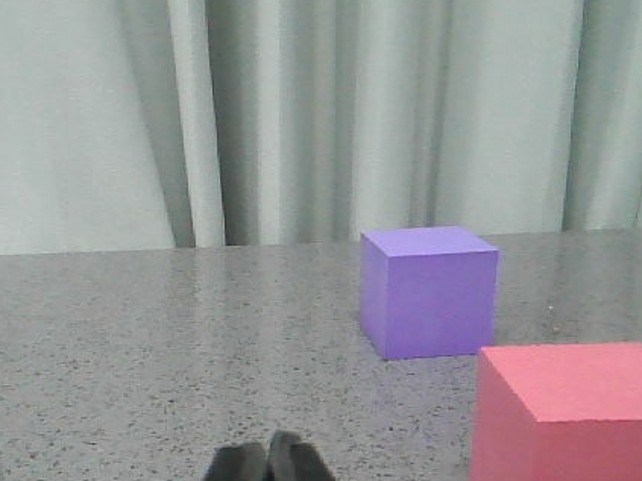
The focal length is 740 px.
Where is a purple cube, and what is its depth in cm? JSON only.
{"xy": [425, 278], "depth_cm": 39.7}
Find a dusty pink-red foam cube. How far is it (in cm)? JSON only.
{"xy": [601, 449], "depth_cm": 22.3}
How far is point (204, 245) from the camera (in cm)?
65.7
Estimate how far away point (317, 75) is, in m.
0.637
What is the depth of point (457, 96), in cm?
65.5
